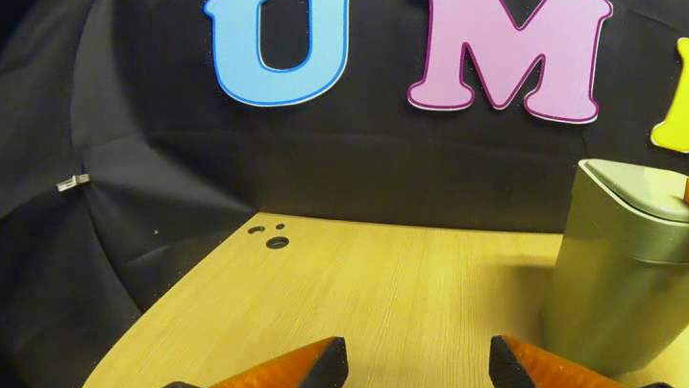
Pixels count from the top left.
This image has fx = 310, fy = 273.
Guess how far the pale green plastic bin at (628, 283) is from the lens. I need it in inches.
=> 7.0 in
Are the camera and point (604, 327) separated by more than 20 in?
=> No
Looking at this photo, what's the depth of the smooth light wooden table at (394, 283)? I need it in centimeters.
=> 51.5 cm
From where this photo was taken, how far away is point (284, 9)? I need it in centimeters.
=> 46.6 cm
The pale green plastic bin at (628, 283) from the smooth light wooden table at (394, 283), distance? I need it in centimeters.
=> 38.7 cm
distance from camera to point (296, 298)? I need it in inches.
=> 19.8 in
